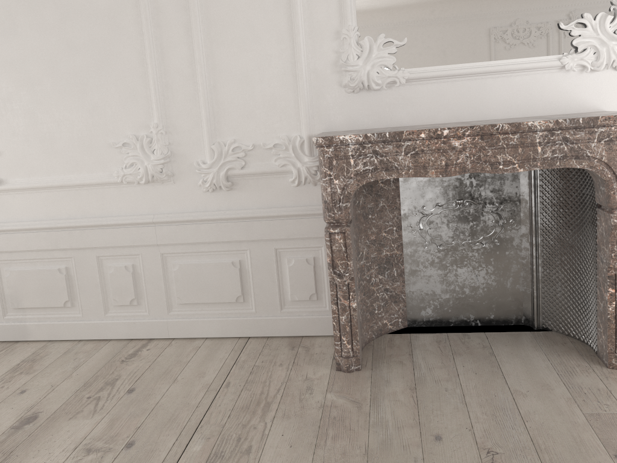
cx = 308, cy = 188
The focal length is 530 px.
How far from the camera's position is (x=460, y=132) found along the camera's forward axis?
8.25 ft

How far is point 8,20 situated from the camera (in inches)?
128

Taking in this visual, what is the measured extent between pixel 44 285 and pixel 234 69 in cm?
189

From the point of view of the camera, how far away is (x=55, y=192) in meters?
3.38

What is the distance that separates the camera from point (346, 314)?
2.76 meters

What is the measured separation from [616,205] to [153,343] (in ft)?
8.92

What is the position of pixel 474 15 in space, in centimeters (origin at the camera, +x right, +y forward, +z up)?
(90, 288, 94)

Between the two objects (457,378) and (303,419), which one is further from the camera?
(457,378)

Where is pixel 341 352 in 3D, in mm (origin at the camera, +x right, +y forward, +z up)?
(176, 2810, -865)

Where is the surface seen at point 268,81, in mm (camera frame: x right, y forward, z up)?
(-232, 3084, 620)

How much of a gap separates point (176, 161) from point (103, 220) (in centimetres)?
61

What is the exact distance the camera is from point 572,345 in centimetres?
289

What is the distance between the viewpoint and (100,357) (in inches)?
127

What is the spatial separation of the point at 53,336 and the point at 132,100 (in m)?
1.66

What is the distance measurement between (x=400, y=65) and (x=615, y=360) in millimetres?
1856

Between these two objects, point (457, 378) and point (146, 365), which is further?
point (146, 365)

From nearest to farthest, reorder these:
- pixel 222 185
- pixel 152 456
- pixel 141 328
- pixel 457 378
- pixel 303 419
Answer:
1. pixel 152 456
2. pixel 303 419
3. pixel 457 378
4. pixel 222 185
5. pixel 141 328

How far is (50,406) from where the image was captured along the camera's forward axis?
2.70 m

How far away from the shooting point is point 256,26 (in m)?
3.04

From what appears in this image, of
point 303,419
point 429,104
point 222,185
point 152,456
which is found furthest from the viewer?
point 222,185

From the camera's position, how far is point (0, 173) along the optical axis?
11.2 ft

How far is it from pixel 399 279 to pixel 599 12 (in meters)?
1.82

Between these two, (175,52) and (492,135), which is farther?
(175,52)
